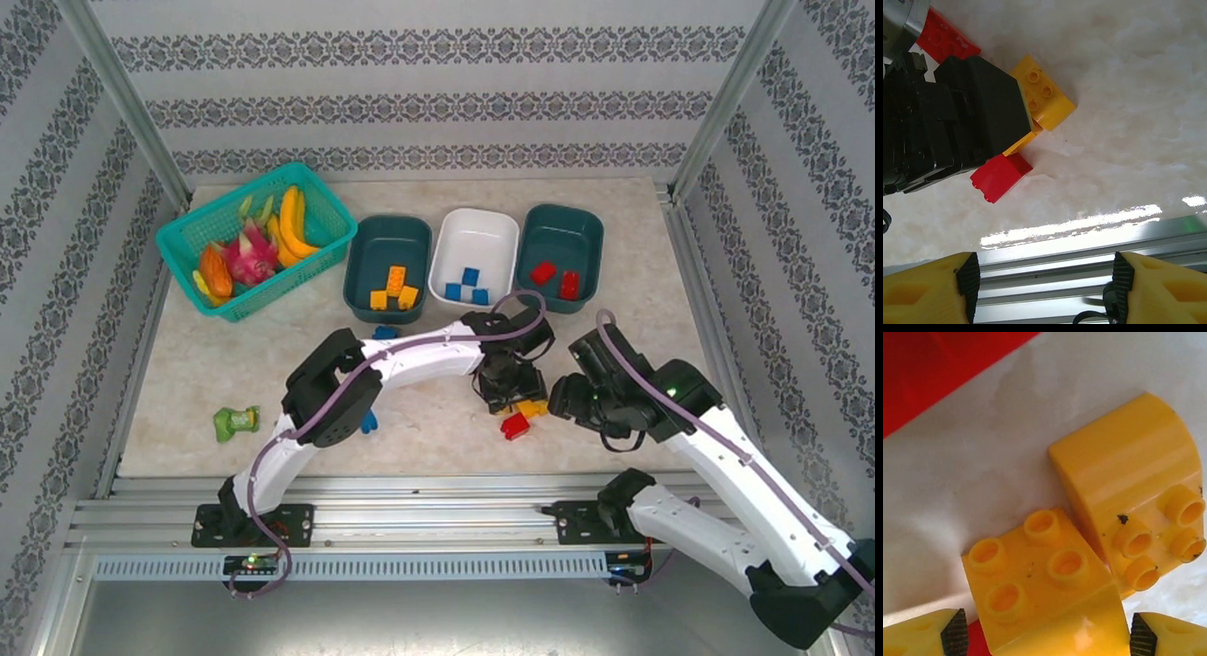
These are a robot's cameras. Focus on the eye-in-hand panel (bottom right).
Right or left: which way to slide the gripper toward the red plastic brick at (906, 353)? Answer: left
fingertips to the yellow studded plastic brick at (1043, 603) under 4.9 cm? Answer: yes
